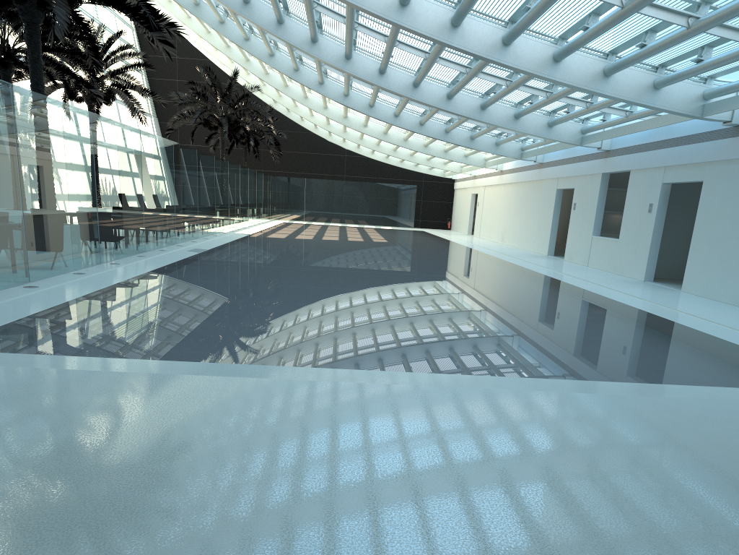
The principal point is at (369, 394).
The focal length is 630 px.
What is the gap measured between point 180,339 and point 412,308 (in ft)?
13.0

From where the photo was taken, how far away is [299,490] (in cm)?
319

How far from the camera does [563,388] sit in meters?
5.47

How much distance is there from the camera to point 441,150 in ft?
94.1

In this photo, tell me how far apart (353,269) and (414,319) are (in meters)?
6.20

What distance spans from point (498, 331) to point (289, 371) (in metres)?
3.45

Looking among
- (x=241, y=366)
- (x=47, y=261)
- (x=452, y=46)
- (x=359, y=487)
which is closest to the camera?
(x=359, y=487)

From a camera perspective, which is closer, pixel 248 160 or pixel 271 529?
pixel 271 529

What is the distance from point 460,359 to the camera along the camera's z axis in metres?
6.37

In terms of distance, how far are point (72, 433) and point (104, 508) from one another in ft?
3.44

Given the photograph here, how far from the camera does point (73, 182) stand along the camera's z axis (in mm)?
10507

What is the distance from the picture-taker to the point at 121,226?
42.4 feet

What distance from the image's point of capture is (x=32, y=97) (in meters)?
9.00

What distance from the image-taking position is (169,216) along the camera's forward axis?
16.5 metres

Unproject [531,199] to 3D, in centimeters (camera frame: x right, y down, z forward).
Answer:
(634, -765, 2462)

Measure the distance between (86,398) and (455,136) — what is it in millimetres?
21352

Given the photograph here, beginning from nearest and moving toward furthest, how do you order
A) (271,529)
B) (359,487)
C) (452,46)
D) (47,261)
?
(271,529), (359,487), (47,261), (452,46)

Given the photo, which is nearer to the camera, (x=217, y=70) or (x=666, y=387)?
(x=666, y=387)

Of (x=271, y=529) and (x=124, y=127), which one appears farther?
(x=124, y=127)

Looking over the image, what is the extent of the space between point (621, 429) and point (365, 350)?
9.29 feet

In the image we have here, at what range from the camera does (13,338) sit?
607 cm

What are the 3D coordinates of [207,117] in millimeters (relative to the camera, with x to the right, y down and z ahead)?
(-7391, -12634, 28702)

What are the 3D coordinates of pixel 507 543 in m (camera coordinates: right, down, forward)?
(0.62, 0.66, 2.80)
